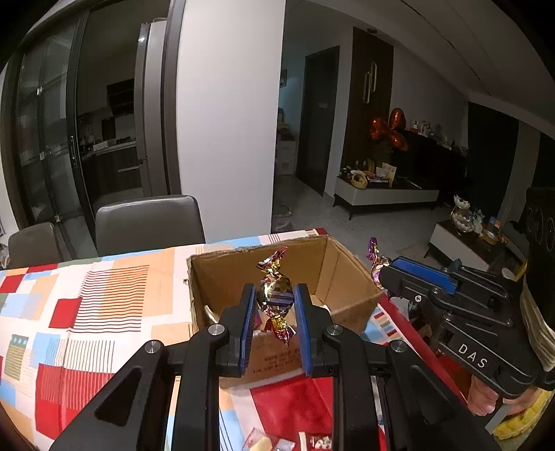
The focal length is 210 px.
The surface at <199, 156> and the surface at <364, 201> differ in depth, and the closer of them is the surface at <199, 156>.
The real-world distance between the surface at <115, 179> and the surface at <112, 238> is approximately 2850 millimetres.
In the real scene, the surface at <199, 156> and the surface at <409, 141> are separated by 2671 millimetres, point to point.
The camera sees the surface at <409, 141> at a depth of 2270 millimetres.
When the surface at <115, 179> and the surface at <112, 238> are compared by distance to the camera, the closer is the surface at <112, 238>.
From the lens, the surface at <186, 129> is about 1004 millimetres away.
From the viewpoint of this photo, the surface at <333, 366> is 64 millimetres away.
